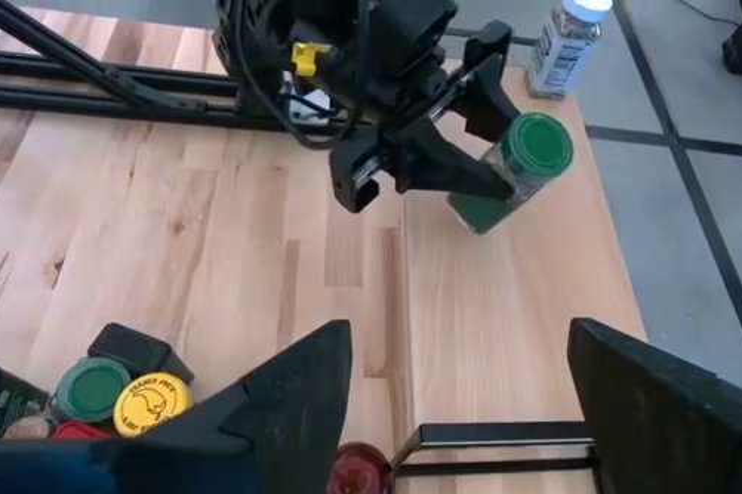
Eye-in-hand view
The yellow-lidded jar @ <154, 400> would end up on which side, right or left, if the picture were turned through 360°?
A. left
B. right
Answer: A
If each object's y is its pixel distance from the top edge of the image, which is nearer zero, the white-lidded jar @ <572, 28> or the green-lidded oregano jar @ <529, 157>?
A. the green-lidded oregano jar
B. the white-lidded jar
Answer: B
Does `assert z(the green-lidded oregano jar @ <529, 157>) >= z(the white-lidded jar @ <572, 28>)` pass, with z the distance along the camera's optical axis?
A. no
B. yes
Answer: A
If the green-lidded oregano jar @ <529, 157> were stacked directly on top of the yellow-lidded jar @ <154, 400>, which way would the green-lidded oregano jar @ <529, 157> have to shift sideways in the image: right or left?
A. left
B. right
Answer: A
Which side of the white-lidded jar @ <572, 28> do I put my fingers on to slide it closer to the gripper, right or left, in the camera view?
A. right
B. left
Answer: A
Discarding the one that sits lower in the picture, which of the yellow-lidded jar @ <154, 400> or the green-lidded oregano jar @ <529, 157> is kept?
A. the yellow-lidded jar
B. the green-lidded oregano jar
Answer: B
